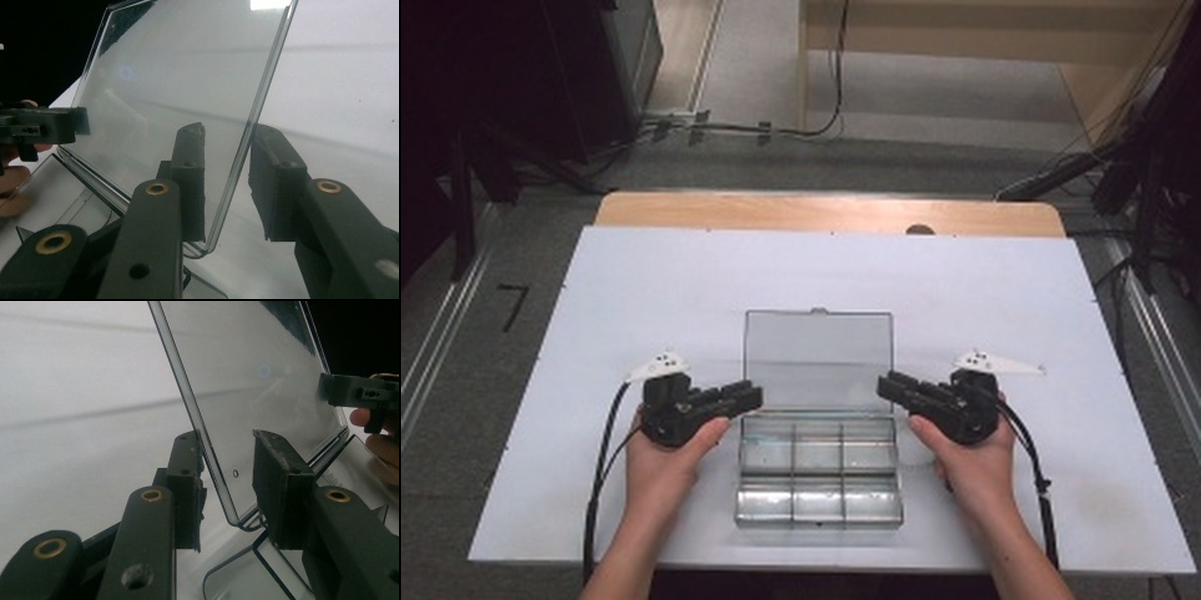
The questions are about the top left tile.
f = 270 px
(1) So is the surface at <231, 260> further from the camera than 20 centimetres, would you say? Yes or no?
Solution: No
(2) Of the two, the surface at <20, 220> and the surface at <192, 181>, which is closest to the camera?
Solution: surface at <192, 181>
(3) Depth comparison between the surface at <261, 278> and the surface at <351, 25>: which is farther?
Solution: surface at <351, 25>
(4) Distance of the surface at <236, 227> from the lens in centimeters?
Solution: 14.6
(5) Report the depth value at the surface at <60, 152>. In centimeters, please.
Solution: 21.2
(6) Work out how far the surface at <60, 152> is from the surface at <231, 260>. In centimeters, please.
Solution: 15.5
